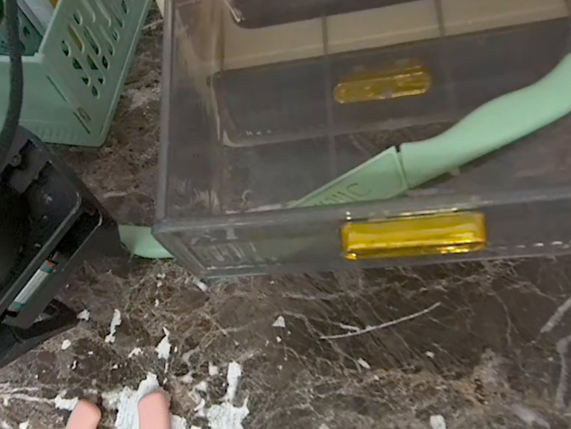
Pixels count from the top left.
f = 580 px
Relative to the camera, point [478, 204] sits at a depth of 20.2 cm.
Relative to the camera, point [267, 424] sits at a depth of 31.5 cm.
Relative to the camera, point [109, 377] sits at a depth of 33.7 cm.
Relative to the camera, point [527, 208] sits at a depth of 20.4 cm.
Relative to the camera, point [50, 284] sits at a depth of 27.0 cm.
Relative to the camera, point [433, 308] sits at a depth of 33.0 cm.
